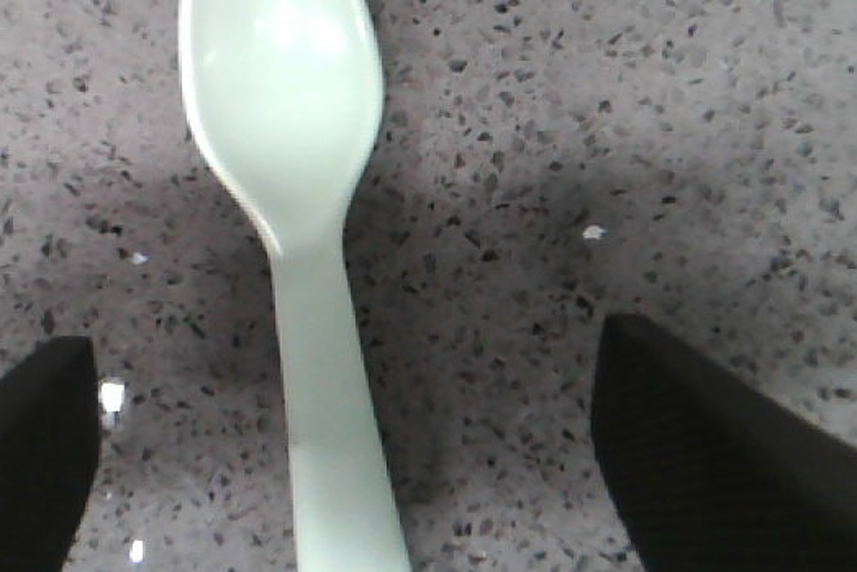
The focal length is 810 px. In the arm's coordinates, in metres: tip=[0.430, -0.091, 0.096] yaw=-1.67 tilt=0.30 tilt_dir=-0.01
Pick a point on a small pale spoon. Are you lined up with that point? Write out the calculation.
Small pale spoon: at (279, 53)
Going straight down, the gripper lands at: (346, 343)
Gap right in the picture ~ -0.012 m
Gap up in the picture ~ 0.049 m
Picture right, in the arm's axes = (cos(yaw), sin(yaw)) = (cos(-1.67), sin(-1.67)) = (-0.099, -0.995)
Picture up, in the arm's axes = (-sin(yaw), cos(yaw)) = (0.995, -0.099)
Move = gap right * picture right + gap up * picture up = -0.012 * (-0.099, -0.995) + 0.049 * (0.995, -0.099) = (0.050, 0.007) m
Goal = tip + move = (0.430, -0.091) + (0.050, 0.007) = (0.480, -0.084) m
Distance to move = sqrt(0.050**2 + 0.007**2) = 0.050 m
Lined up (within 0.02 m)? 0.050 >= 0.02, so no
